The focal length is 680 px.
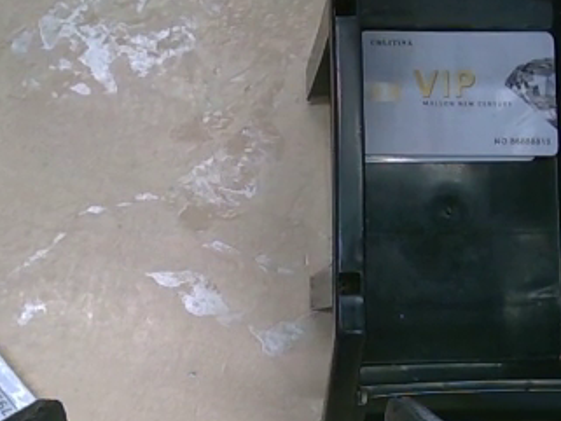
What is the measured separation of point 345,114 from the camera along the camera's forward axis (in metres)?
0.218

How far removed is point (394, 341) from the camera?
286 mm

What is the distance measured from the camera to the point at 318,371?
0.285 metres

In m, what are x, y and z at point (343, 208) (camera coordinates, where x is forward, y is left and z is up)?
(0.213, -0.019, 0.000)

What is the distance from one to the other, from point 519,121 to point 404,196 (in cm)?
5.9

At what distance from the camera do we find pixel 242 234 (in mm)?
293

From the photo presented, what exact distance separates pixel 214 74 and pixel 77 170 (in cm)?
7.2

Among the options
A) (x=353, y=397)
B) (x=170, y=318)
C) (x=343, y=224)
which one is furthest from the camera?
(x=170, y=318)

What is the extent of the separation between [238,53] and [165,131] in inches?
1.85

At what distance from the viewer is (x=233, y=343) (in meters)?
0.285

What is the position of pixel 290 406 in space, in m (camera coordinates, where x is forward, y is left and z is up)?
(0.282, -0.004, -0.083)

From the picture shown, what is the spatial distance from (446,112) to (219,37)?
10.3cm

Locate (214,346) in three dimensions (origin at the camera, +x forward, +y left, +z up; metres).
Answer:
(0.284, 0.028, -0.058)

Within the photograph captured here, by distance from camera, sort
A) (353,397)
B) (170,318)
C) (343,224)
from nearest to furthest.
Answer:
(343,224) < (353,397) < (170,318)

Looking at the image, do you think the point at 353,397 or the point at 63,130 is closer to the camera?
the point at 353,397

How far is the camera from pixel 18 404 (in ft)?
0.893

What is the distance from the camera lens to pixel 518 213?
0.970 ft

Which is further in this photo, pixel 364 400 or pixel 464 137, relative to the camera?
pixel 464 137

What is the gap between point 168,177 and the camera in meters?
0.295

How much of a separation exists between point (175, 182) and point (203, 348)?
72 millimetres

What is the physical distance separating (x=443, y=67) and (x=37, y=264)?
19.2cm

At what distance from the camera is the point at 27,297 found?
0.283 m
